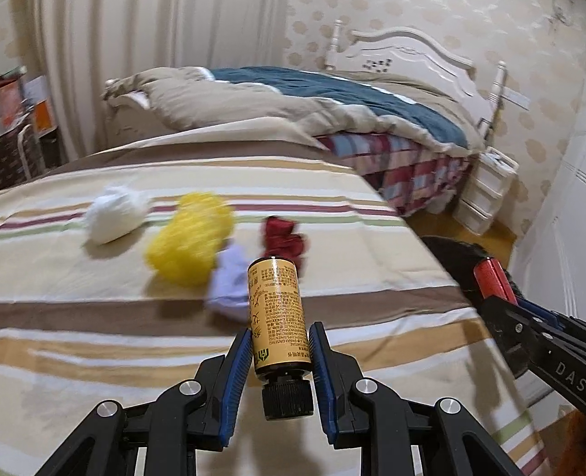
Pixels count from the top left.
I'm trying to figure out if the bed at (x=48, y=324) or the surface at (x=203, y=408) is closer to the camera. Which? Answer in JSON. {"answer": "surface at (x=203, y=408)"}
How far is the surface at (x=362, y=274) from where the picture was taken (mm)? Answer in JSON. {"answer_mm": 223}
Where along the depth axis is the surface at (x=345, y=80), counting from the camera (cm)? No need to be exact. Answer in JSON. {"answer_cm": 169}
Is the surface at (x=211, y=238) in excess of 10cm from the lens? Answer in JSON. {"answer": true}
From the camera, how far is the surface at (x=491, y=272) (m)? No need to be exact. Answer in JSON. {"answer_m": 0.16}
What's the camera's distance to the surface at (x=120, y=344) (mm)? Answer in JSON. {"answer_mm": 141}
